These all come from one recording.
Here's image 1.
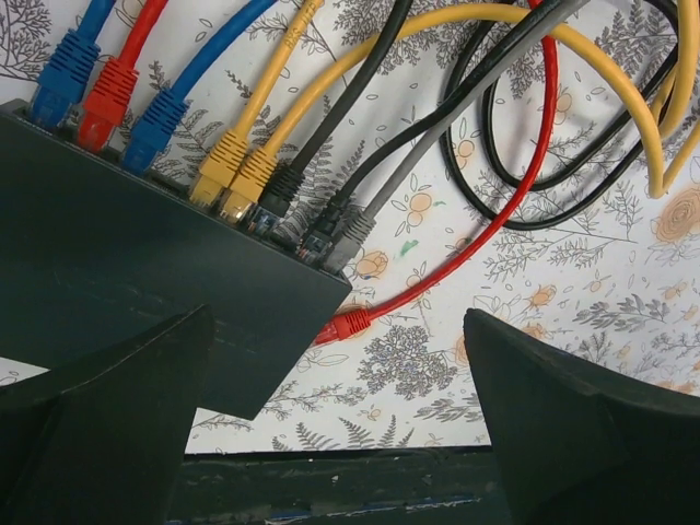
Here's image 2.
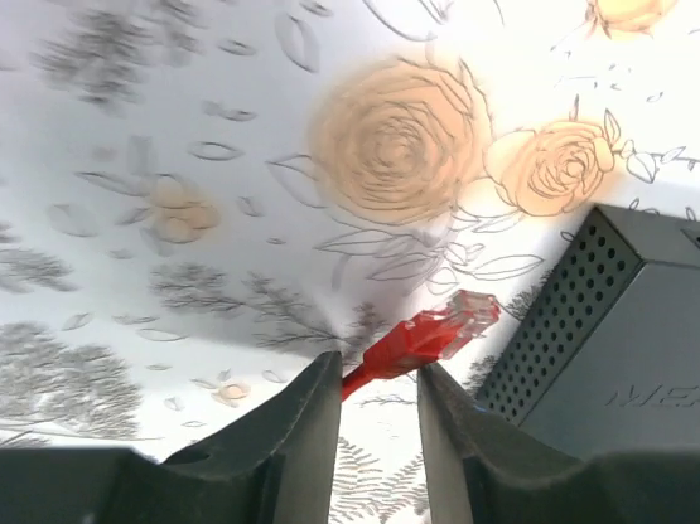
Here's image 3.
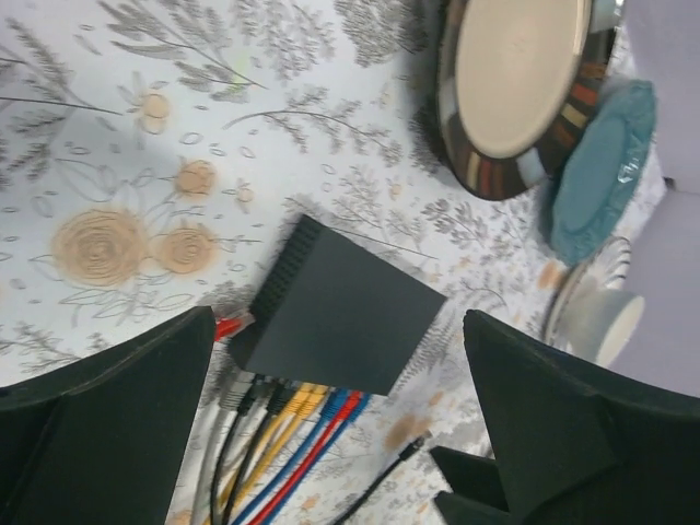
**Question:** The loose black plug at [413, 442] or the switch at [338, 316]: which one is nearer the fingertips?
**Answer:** the switch

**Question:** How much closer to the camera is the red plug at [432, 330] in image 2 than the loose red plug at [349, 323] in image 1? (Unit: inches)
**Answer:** 4.9 inches

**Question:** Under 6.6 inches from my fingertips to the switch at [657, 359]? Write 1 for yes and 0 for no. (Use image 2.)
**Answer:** 1

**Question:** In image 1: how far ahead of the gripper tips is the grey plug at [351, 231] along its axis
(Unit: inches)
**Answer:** about 2.6 inches

